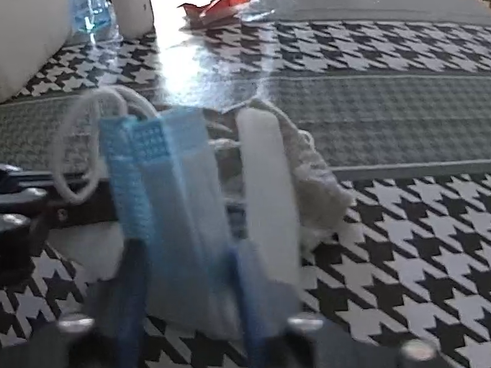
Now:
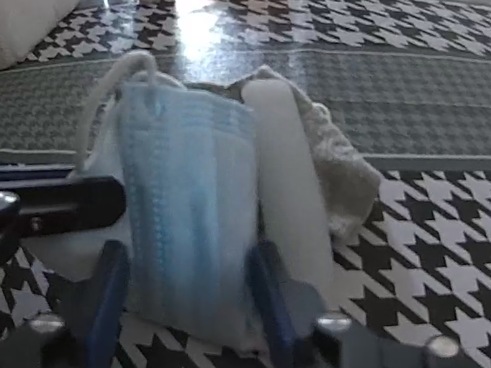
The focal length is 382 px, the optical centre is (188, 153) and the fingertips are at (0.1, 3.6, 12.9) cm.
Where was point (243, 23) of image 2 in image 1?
[217, 56]
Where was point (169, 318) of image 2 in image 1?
[149, 307]
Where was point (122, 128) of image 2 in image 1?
[112, 155]
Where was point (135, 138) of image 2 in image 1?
[124, 164]
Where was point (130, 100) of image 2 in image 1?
[118, 130]
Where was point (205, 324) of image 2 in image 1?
[184, 314]
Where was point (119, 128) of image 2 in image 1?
[109, 156]
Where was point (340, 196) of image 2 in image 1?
[311, 209]
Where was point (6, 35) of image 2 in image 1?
[0, 71]
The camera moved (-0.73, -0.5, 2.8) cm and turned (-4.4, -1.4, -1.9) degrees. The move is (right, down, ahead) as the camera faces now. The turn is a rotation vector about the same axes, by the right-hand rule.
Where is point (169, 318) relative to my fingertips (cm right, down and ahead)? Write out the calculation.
Same point in image 1: (149, 307)
Lens distortion: significant, but it mostly cancels in the depth
Corrected for the turn = (149, 307) rotated by (4.4, 1.4, 1.9) degrees = (155, 272)
Disparity in y = 272 - 318 = -46 px
Pixels from centre = 272 - 153 = 119 px
Depth = (focal length * move down - pixels from centre * move ahead) / disparity = (382 * (-0.5) - 119 * 2.8) / (-46) = (-191 - 333.2) / (-46) = -524.2 / (-46) = 11.4 cm
Right of the camera: about -0.6 cm
Down from the camera: about 5.2 cm
From the fingertips = (right, down, depth) - fingertips = (-0.6, 5.2, 11.4) - (0.1, 3.6, 12.9) = (-0.7, 1.6, -1.5) cm
If I closed now, would that point be between the fingertips? maybe
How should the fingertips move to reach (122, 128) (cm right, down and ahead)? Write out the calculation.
Same point in image 1: (112, 155)
Lens distortion: small
Corrected for the turn = (112, 155) rotated by (4.4, 1.4, 1.9) degrees = (122, 123)
Disparity in y = 123 - 128 = -5 px, too small to triangulate
Depth: about 11.2 cm
Right of the camera = (x - centre x) * depth / focal length = (122 - 188) * 11.2 / 382 = -1.9 cm
Down from the camera = (y - centre y) * depth / focal length = (128 - 153) * 11.2 / 382 = -0.7 cm
From the fingertips = (right, down, depth) - fingertips = (-1.9, -0.7, 11.2) - (0.1, 3.6, 12.9) = (-2.0, -4.3, -1.7) cm
If I closed now, would that point be between the fingertips? no
